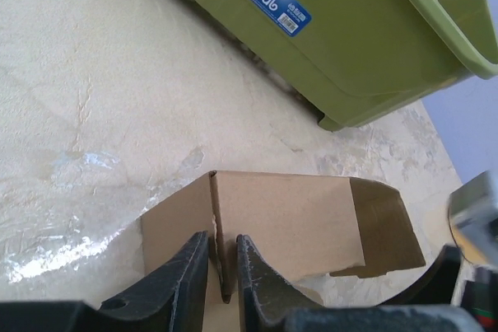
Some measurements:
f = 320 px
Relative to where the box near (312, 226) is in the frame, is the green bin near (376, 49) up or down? Up
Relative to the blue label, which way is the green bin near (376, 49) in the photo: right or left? Right
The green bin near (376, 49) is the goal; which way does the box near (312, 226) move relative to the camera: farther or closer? Farther
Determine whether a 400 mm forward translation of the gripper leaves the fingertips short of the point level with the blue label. No
